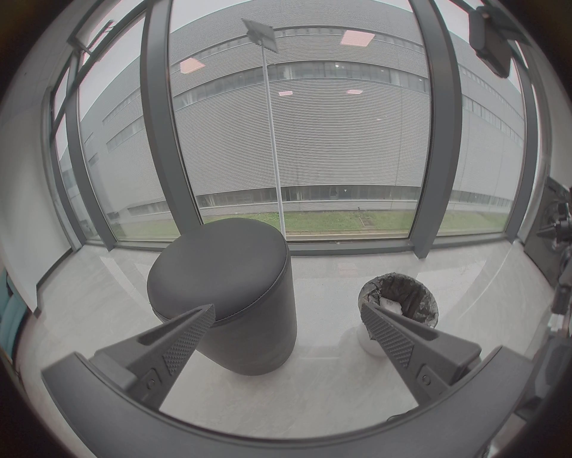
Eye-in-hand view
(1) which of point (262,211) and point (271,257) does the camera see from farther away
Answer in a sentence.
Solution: Between point (262,211) and point (271,257), the greater distance from the camera belongs to point (262,211).
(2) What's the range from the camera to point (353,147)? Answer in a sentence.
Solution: The distance between the camera and point (353,147) comes out to 65.9 cm.
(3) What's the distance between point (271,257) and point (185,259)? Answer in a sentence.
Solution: A straight line from point (271,257) to point (185,259) would be 18.1 cm long.
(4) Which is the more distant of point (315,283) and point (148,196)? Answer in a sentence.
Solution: Of point (315,283) and point (148,196), the more remote from the camera is point (148,196).
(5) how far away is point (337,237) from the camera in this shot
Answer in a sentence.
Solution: The distance between the lens and point (337,237) is 92.1 cm.
